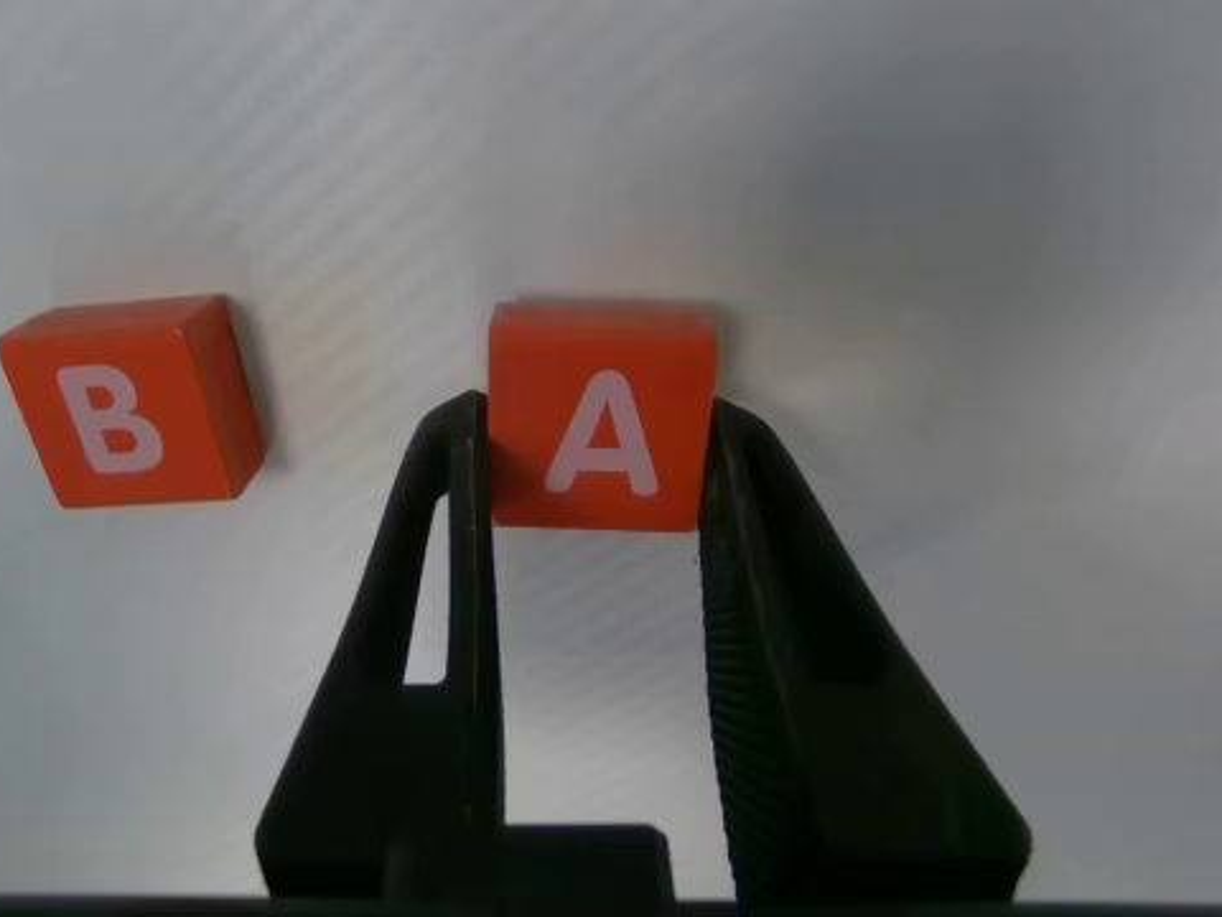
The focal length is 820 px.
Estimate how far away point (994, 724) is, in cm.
15.6
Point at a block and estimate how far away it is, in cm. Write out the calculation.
Pixel: (120, 368)
Endpoints: (24, 413), (247, 393)
Apparent size = sqrt((247 - 24)^2 + (413 - 393)^2) = 224 px
Actual size: about 3.3 cm
Distance = focal length * actual size / apparent size = 820 * 3.3 / 224 = 12.1 cm
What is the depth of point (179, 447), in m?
0.125
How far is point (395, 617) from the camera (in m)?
0.087
